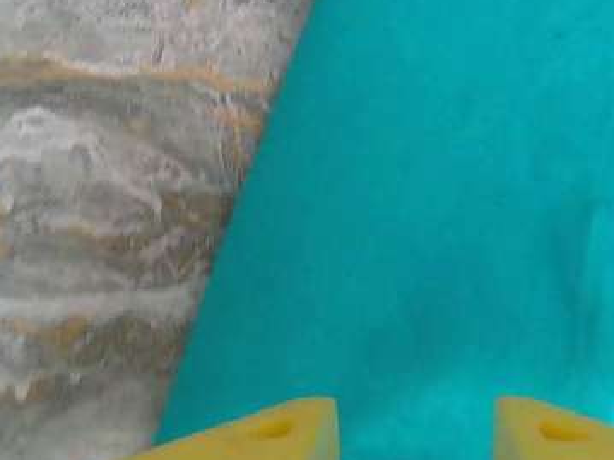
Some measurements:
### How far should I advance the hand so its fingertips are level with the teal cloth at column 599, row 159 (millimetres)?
66

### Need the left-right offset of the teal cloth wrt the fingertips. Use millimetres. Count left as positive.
-40

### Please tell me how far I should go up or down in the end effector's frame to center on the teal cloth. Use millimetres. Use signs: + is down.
-13

